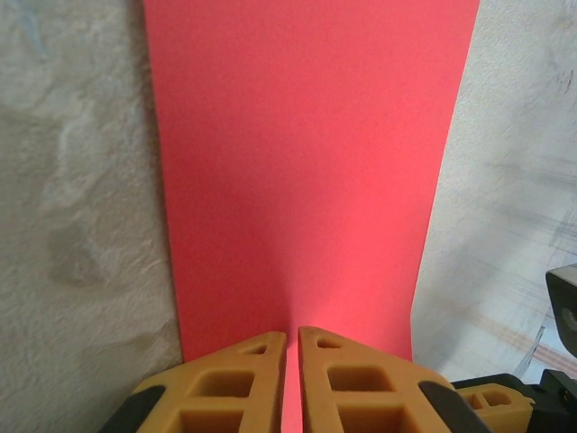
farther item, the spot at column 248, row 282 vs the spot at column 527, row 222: the spot at column 527, row 222
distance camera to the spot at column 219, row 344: 7.7 cm
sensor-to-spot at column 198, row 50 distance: 5.3 cm
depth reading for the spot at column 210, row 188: 6.3 cm
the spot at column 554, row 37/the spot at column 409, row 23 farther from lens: the spot at column 554, row 37
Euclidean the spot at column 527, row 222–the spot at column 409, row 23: 22.1 cm
